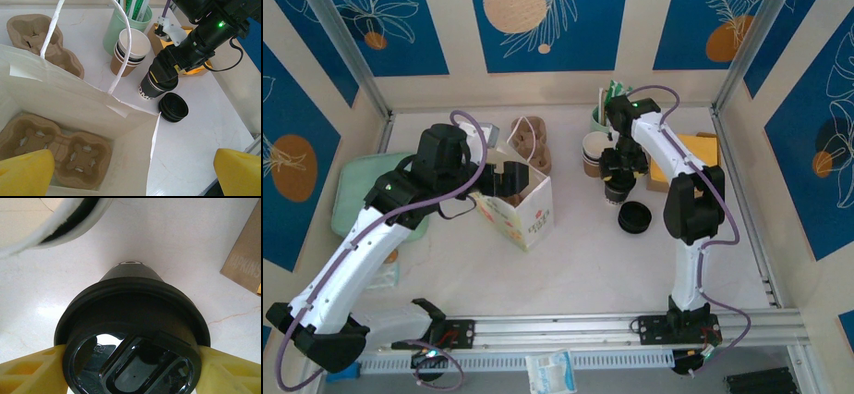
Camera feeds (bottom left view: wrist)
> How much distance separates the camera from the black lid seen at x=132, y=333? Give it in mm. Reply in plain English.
The z-distance from the camera to the black lid seen at x=132, y=333 is 66 mm.
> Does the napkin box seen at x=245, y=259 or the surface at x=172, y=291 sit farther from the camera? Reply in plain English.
For the napkin box seen at x=245, y=259 versus the surface at x=172, y=291, the deeper object is the napkin box seen at x=245, y=259.
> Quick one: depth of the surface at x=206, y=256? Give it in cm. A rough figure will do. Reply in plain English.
Looking through the camera, the surface at x=206, y=256 is about 17 cm away.
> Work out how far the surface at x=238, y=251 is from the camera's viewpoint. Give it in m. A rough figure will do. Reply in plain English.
The distance between the lens and the surface at x=238, y=251 is 0.16 m.
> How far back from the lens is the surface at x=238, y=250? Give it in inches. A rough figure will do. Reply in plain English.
Looking through the camera, the surface at x=238, y=250 is about 6 in away.
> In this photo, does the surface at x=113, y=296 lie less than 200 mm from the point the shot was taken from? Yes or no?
Yes.
